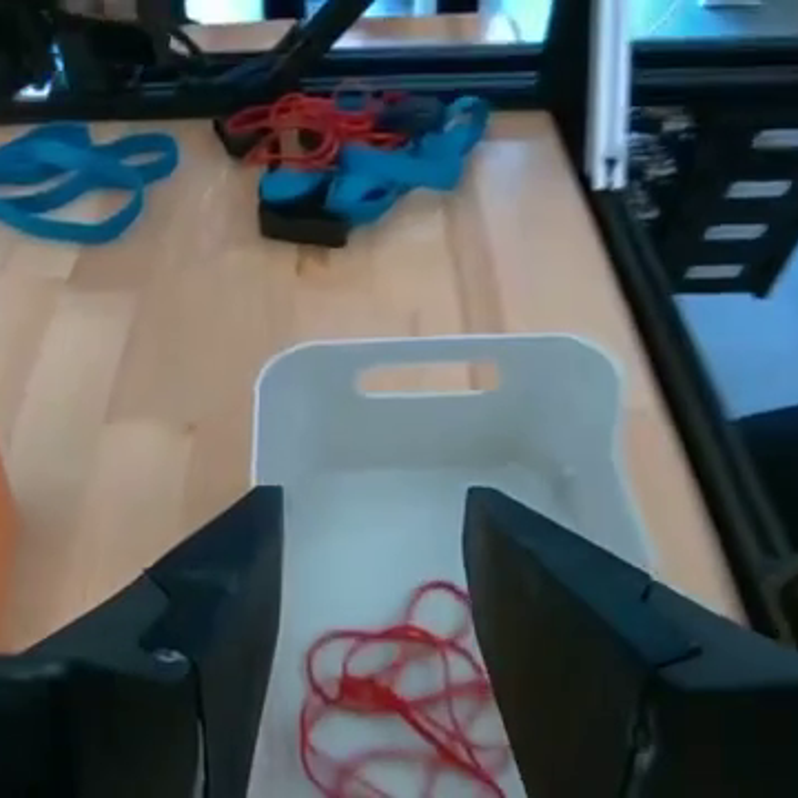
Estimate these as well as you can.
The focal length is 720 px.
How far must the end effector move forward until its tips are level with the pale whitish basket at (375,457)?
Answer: 20.5cm
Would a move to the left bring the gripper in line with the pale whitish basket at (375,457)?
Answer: No
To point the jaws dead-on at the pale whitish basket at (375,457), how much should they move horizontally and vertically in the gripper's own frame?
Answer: Right by 2.3cm, down by 7.9cm
